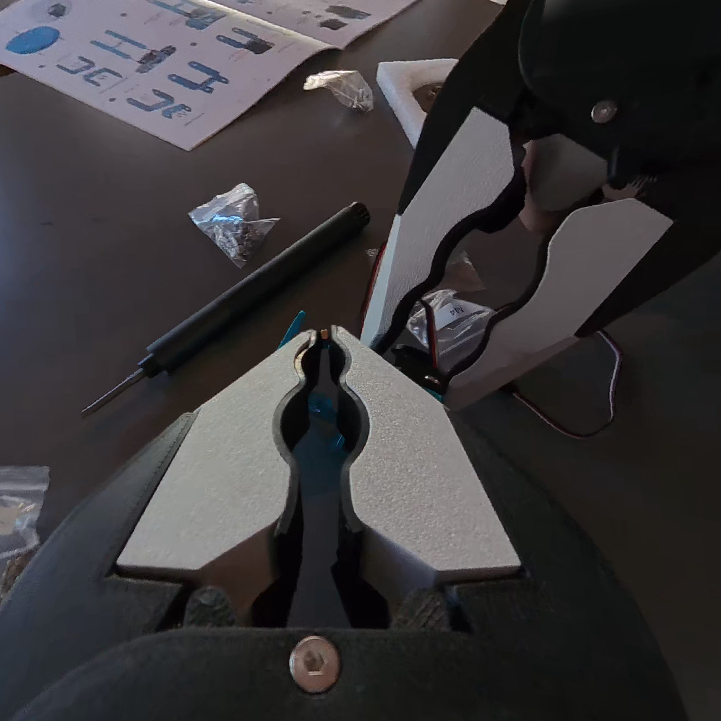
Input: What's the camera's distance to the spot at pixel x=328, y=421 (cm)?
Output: 19.4
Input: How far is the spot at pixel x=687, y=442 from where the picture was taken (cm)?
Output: 21.1
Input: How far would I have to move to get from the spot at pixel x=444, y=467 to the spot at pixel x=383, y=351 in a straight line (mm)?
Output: 91
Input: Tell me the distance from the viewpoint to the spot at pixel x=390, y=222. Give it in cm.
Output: 27.6
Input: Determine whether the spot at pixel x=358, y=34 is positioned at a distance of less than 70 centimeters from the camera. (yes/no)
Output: yes
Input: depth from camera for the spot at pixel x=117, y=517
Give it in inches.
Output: 2.7
